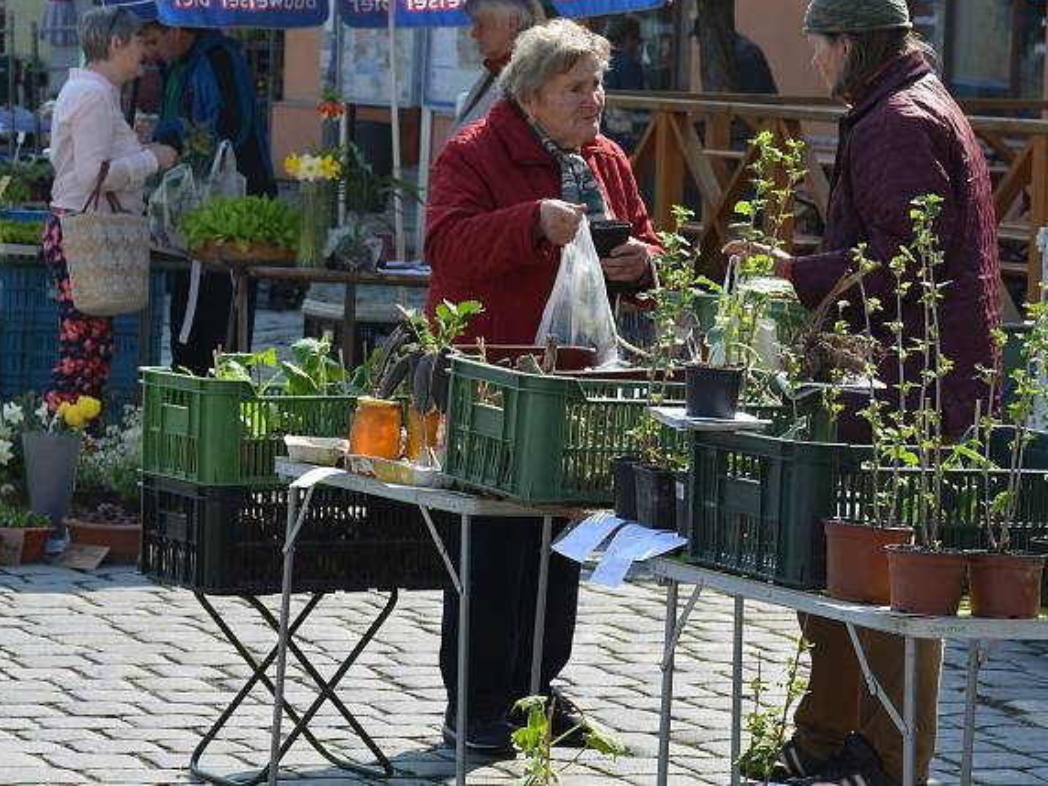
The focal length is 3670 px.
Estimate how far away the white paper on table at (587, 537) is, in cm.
704.8
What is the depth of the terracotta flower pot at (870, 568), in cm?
617.1
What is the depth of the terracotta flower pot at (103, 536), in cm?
1252.3
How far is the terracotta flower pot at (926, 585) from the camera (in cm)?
609.0
